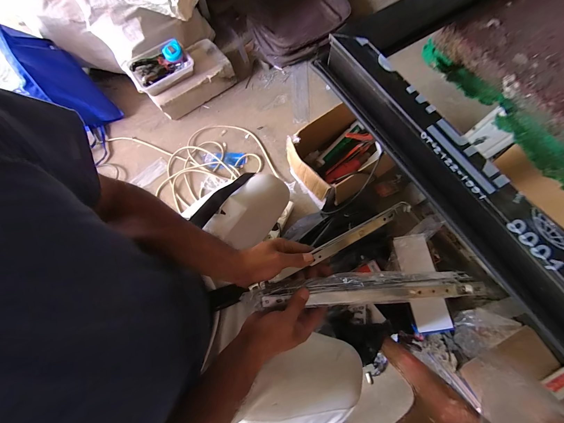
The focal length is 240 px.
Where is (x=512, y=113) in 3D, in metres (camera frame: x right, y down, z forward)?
(0.259, -0.111, 0.275)

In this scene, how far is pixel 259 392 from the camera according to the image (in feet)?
1.388

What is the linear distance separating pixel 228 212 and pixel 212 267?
180mm

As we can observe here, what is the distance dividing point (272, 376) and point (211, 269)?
0.230 metres

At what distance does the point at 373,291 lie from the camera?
385 mm

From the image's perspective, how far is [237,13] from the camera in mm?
1164

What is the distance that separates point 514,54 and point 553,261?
23.4 cm

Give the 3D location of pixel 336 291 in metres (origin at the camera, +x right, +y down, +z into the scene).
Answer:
(0.086, 0.128, 0.390)

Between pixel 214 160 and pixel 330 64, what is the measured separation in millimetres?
778

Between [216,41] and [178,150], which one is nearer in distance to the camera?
[178,150]

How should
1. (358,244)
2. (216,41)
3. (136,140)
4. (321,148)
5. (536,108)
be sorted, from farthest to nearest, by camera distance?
(216,41)
(136,140)
(321,148)
(358,244)
(536,108)

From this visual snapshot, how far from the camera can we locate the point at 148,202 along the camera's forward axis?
1.272 feet

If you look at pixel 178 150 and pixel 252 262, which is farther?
pixel 178 150

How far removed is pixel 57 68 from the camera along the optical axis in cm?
90.1

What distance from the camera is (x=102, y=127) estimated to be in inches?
40.17

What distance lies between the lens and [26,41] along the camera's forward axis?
853mm

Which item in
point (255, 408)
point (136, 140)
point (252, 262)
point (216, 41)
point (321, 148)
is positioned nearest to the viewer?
point (252, 262)

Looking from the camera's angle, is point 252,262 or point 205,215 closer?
point 252,262

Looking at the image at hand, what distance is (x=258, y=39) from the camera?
109.2cm

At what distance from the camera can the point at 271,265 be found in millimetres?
364

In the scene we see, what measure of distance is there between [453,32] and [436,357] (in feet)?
2.648

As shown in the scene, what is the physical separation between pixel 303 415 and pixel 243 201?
0.424 meters

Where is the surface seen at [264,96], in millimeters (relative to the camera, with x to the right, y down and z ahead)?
(-76, -498, 1054)
